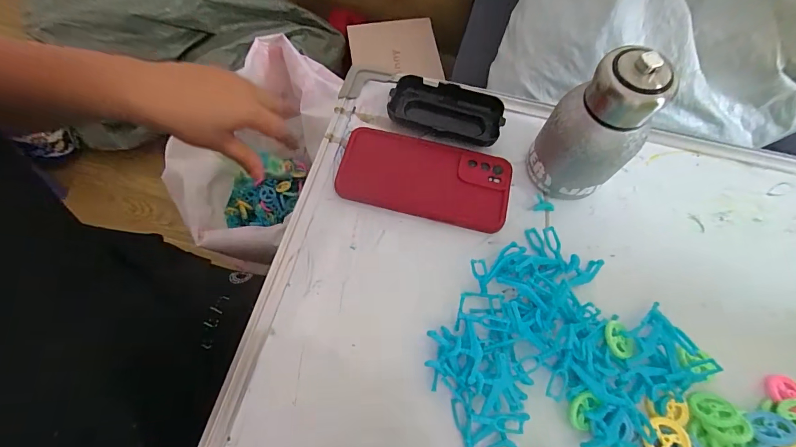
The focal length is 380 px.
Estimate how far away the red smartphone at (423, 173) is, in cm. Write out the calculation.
Edge pixels: (341, 159), (509, 199)
Physical size parallel to the image plane ~ 16.4 cm
Size in the image = sqrt((509 - 341)**2 + (199 - 159)**2) = 173 px
Distance from the camera = focal length * physical size / size in the image = 380 * 16.4 / 173 = 36.0 cm
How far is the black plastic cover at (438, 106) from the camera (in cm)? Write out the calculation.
Edge pixels: (389, 95), (503, 124)
Physical size parallel to the image plane ~ 11.9 cm
Size in the image = sqrt((503 - 389)**2 + (124 - 95)**2) = 118 px
Distance from the camera = focal length * physical size / size in the image = 380 * 11.9 / 118 = 38.3 cm
